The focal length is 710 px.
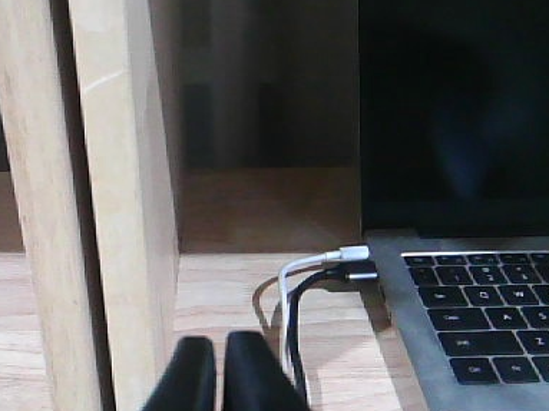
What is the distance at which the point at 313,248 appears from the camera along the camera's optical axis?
45.8cm

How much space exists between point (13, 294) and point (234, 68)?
0.295 meters

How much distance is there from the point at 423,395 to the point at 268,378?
0.245 metres

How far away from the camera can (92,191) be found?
24.1cm

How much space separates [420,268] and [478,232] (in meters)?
0.061

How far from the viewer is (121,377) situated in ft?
0.916

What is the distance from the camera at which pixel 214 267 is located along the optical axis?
0.437m

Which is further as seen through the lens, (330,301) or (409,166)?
(409,166)

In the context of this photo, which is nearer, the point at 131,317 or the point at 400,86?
the point at 131,317

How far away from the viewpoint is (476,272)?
1.353 feet

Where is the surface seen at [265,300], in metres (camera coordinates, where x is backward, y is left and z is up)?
(-0.407, 0.005, -0.055)

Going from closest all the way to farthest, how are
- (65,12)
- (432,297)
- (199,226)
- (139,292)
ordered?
(65,12) < (139,292) < (432,297) < (199,226)

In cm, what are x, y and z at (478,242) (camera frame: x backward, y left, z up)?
(-44.1, -12.3, -2.3)

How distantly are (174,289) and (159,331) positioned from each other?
0.335 feet

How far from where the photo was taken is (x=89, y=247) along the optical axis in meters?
0.254

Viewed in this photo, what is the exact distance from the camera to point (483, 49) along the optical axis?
44.6 cm

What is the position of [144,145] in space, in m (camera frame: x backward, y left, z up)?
(-0.256, 0.048, 0.022)

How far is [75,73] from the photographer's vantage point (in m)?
0.231

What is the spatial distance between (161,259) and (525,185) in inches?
9.97

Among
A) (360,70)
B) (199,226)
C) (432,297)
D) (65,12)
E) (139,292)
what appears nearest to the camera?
(65,12)

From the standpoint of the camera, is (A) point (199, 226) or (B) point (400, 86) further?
(A) point (199, 226)

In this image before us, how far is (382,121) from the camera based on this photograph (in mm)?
446

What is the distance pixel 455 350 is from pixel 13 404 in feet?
0.696
